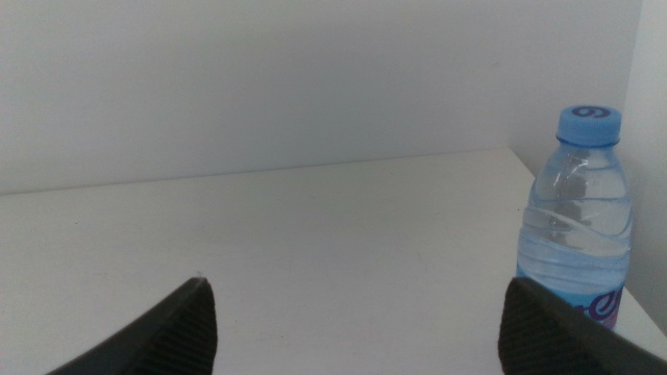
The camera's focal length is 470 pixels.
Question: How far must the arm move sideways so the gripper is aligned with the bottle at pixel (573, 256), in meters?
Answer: right: 0.131

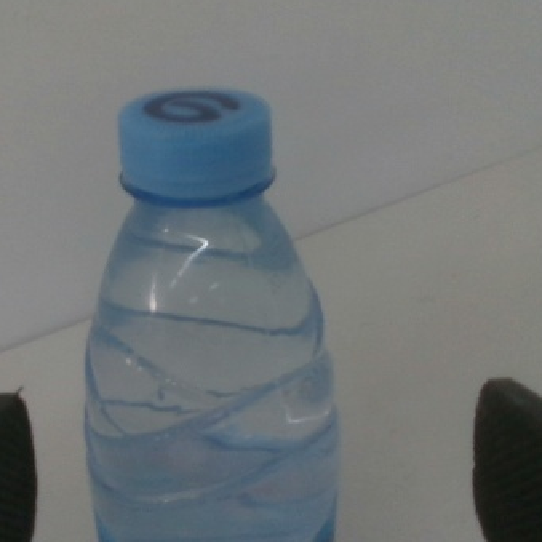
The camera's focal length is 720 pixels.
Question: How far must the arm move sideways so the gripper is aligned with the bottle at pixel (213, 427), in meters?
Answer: left: 0.011

